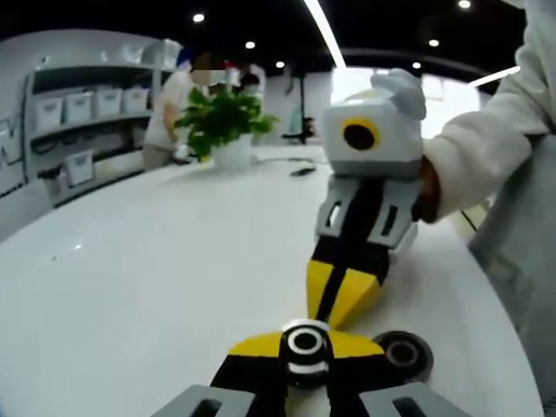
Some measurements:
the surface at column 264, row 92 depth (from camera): 451.9 cm
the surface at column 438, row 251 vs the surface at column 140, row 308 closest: the surface at column 140, row 308
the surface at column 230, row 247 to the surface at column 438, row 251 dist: 25.0 cm
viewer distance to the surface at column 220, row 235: 29.8 cm
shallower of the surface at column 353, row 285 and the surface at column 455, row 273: the surface at column 353, row 285
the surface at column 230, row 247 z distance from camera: 26.5 cm
